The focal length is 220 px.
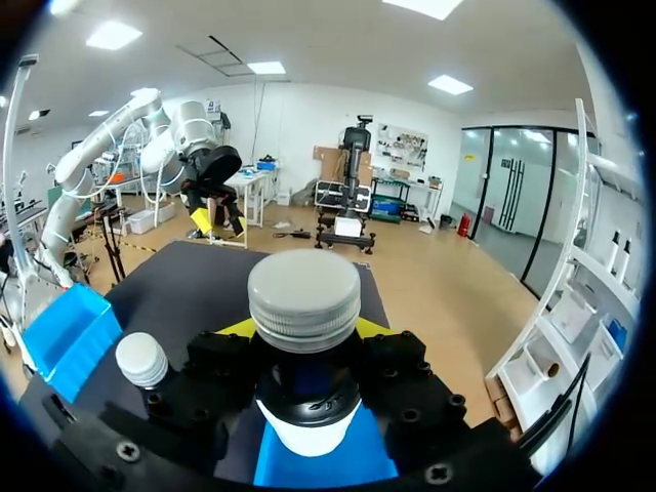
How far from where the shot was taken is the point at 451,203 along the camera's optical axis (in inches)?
163.87

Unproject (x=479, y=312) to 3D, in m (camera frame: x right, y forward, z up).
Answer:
(1.550, 1.543, -0.690)

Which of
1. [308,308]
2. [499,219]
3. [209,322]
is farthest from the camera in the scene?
[499,219]

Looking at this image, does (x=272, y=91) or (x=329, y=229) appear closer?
(x=329, y=229)

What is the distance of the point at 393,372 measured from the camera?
2.49 inches

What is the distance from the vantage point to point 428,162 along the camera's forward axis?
389.5 cm

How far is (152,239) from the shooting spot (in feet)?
7.112

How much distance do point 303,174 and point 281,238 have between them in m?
1.944

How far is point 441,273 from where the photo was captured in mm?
2193

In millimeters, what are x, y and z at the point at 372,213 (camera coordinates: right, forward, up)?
(1011, 3772, 463)

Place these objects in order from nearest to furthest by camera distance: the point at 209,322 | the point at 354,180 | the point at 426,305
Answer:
the point at 209,322
the point at 426,305
the point at 354,180

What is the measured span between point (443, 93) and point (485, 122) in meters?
1.040

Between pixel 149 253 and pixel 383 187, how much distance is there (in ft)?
13.060

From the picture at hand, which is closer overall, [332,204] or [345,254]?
[345,254]

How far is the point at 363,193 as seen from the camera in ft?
11.178

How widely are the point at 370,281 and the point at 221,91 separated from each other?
15.998 feet

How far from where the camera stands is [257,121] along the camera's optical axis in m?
3.763

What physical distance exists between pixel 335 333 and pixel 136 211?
4005 millimetres

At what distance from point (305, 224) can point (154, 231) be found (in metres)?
2.213

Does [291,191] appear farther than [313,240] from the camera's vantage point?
Yes

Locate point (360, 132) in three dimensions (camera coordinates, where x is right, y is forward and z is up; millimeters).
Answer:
(495, 2180, 1194)

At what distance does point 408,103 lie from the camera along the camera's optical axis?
3441mm

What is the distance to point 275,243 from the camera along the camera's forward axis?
8.242 ft
